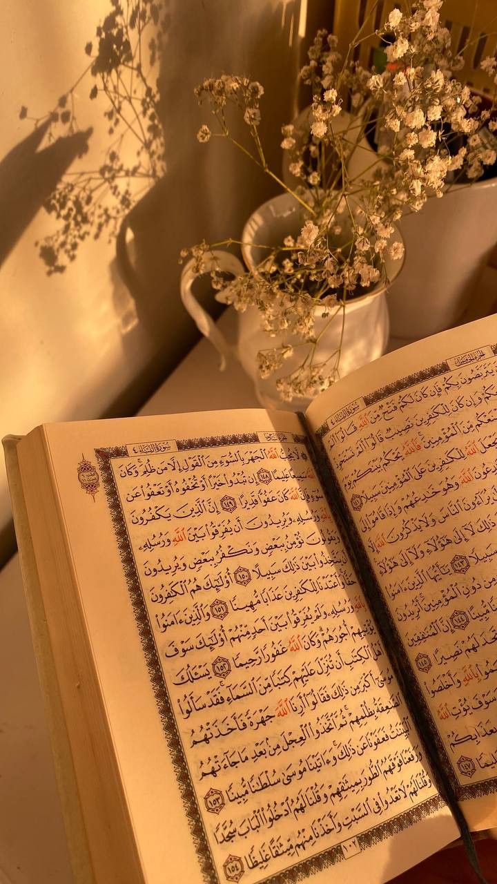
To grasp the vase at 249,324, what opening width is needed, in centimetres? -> 12.0
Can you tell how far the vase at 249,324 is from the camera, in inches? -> 20.1
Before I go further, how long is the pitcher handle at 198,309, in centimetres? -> 6.9
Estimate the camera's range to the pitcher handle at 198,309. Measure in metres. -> 0.514
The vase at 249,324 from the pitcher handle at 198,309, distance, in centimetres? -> 3.2
